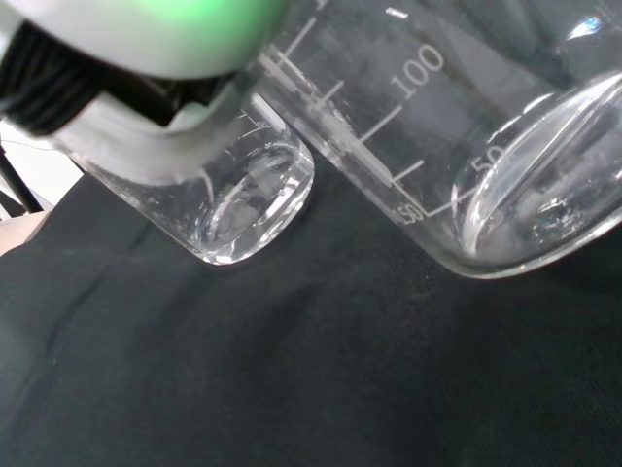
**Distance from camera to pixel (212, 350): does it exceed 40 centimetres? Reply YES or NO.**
NO

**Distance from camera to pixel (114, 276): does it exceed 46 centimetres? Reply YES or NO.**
NO

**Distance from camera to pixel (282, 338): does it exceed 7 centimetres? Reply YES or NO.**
YES

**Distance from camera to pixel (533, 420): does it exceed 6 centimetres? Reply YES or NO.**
YES

